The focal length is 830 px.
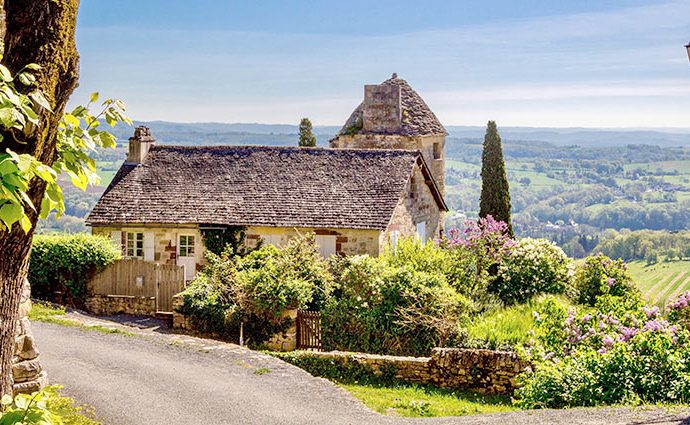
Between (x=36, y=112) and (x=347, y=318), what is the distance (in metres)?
16.0

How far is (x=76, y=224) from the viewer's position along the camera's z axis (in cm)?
6569

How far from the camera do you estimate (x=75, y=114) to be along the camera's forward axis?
7383 mm

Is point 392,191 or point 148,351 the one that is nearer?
point 148,351

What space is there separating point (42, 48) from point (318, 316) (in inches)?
630

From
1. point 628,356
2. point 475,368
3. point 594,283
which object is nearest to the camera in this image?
point 628,356

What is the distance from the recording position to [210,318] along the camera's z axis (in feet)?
75.8

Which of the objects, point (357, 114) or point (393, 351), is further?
point (357, 114)

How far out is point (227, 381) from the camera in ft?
53.9

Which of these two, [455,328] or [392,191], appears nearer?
[455,328]

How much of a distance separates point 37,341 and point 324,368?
6555 mm

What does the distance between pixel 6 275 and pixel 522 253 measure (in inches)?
839

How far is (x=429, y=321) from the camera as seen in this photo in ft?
69.7

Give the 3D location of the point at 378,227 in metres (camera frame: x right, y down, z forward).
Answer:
(1.18, 0.53, 29.33)

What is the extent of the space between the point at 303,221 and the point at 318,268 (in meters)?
6.33

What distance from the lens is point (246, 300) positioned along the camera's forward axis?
74.7 feet

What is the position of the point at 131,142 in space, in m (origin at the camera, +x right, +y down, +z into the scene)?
(-9.00, -2.95, 35.16)

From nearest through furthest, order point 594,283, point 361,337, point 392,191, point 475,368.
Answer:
point 475,368 < point 361,337 < point 594,283 < point 392,191

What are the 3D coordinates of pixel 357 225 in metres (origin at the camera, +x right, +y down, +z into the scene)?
(0.44, 0.46, 29.61)

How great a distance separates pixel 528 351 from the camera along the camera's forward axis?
1608 cm

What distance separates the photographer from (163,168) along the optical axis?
34219 mm

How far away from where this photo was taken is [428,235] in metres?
35.7

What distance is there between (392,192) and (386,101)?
10.9 metres
